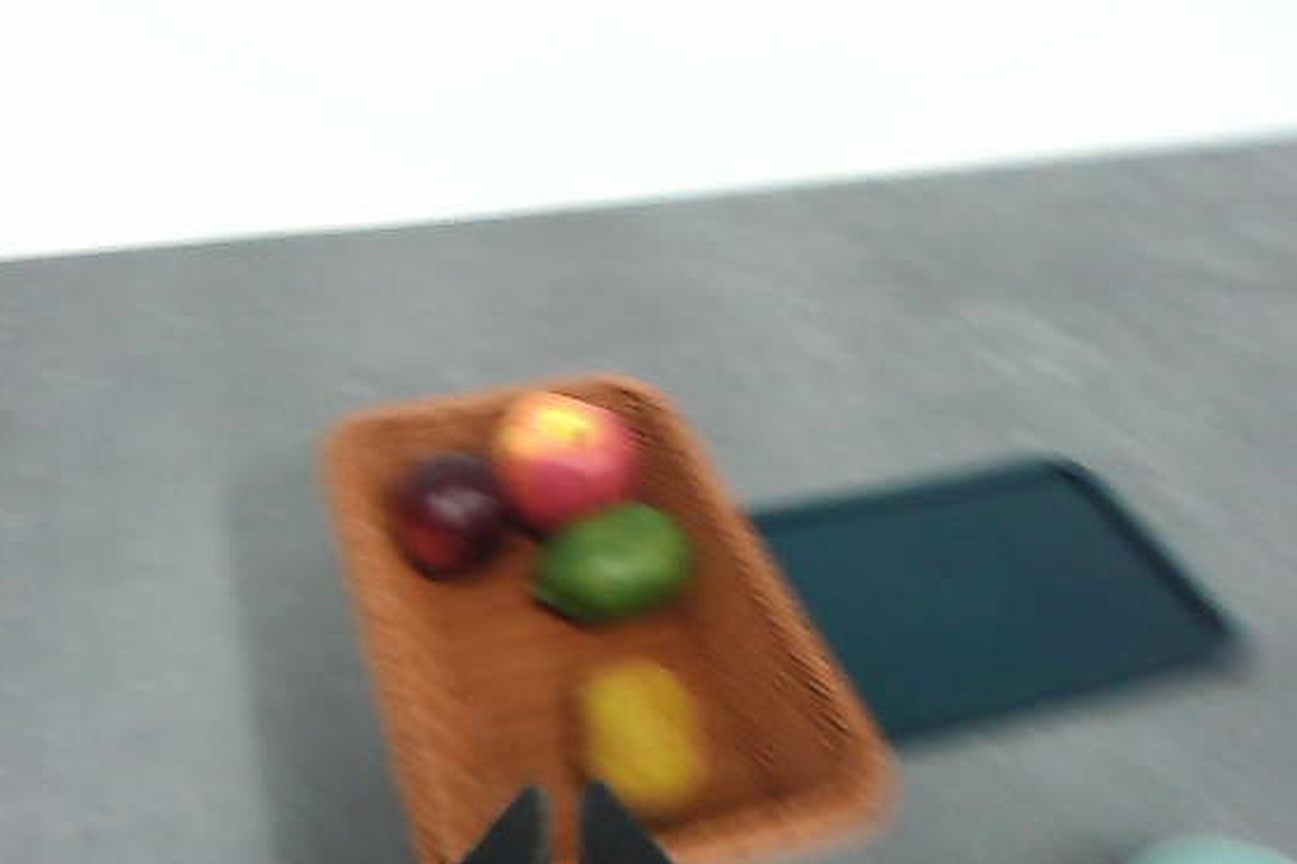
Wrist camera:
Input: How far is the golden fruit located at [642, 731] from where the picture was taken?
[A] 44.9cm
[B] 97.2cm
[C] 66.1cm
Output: A
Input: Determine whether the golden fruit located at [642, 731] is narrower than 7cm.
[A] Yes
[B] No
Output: A
